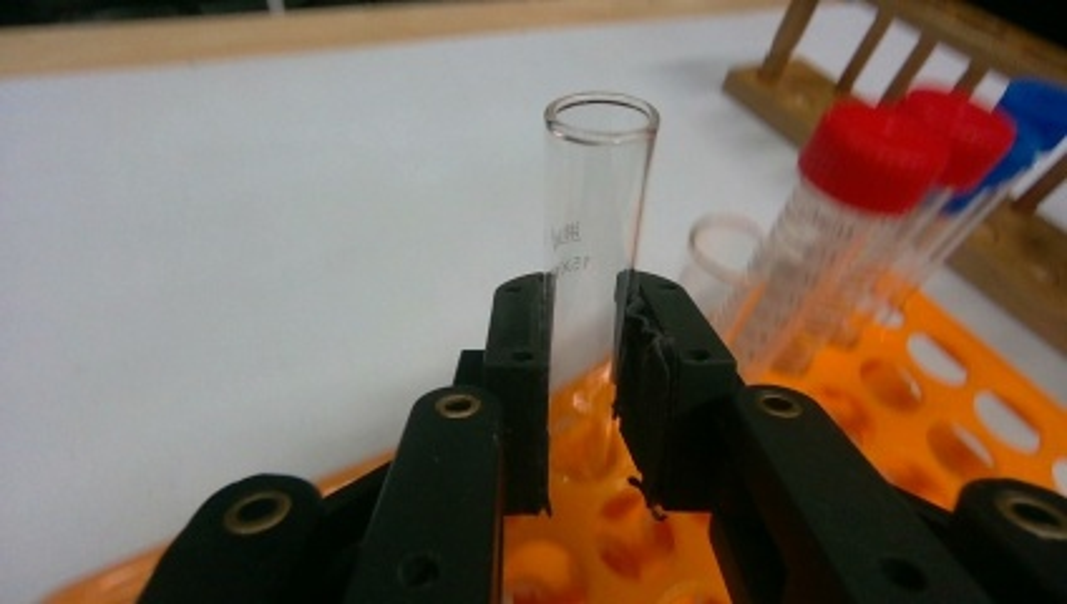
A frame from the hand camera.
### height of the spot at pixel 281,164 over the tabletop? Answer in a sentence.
Relative to the tabletop, the height of the spot at pixel 281,164 is 0.0 cm.

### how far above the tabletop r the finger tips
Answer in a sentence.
The tool tip's height over the tabletop is 7.5 cm.

